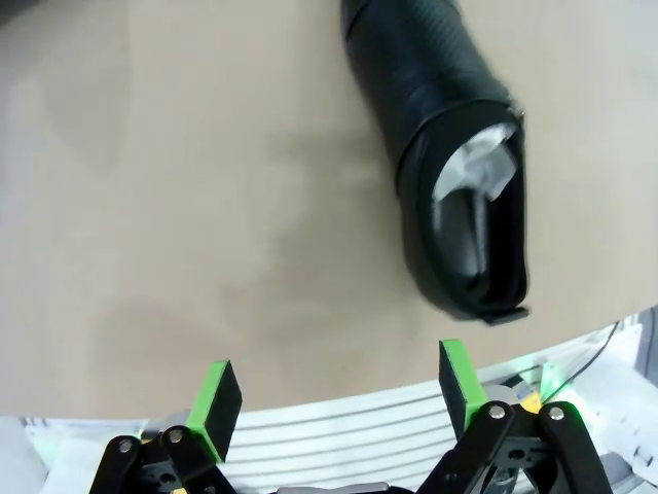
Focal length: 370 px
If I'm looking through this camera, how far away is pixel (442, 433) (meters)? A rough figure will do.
0.49 m
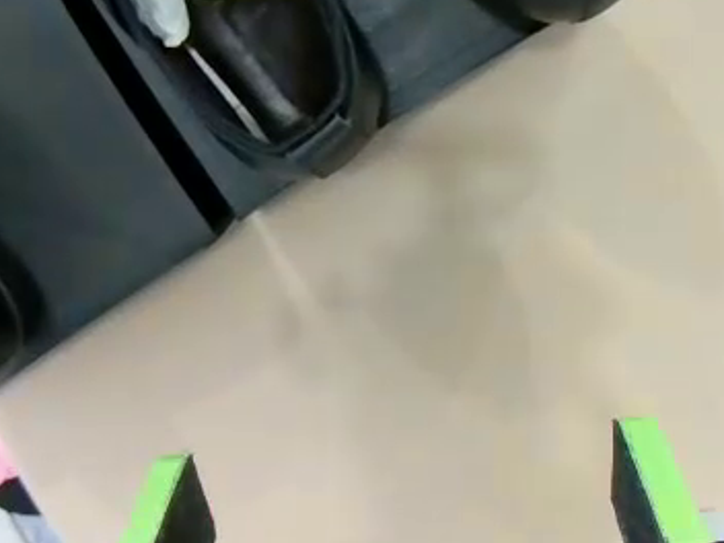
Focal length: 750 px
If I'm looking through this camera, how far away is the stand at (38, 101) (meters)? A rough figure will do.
0.34 m
